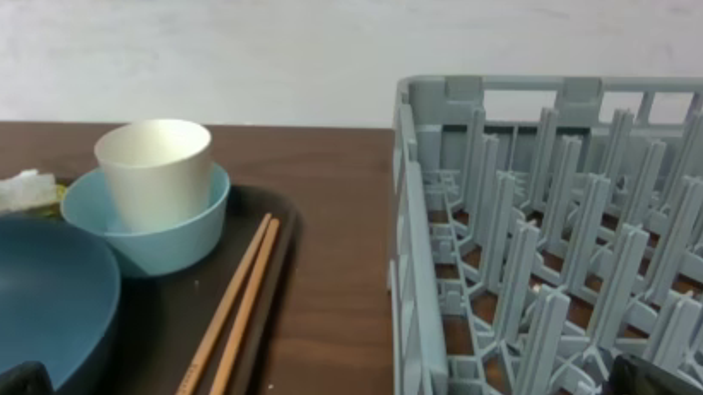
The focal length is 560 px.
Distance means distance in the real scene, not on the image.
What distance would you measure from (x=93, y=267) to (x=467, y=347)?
225mm

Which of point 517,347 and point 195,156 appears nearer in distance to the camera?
point 517,347

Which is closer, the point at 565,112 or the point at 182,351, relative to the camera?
the point at 182,351

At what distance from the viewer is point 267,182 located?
0.51 metres

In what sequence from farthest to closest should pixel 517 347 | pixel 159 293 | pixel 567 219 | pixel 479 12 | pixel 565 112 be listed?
pixel 479 12 > pixel 565 112 > pixel 567 219 > pixel 159 293 > pixel 517 347

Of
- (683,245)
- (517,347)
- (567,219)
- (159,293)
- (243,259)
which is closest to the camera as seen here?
(517,347)

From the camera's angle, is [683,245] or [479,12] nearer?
[683,245]

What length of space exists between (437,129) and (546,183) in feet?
0.33

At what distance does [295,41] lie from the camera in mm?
578

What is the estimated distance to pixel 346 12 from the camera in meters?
0.56

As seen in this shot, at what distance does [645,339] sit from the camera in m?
0.31

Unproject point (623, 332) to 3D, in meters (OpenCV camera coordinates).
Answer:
(0.160, 0.080, 0.335)

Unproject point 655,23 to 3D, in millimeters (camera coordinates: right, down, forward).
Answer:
(292, -168, 551)

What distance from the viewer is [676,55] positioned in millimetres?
565

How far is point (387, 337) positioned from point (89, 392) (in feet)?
0.55

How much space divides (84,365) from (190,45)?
41.3 centimetres

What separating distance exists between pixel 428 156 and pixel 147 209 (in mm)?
242

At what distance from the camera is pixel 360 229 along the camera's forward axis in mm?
442

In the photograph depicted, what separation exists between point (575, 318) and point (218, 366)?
218mm

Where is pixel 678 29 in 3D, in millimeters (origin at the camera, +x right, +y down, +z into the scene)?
(314, -162, 553)

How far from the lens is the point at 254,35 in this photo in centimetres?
57.6

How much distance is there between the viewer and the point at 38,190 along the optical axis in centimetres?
42.8

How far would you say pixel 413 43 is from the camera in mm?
572
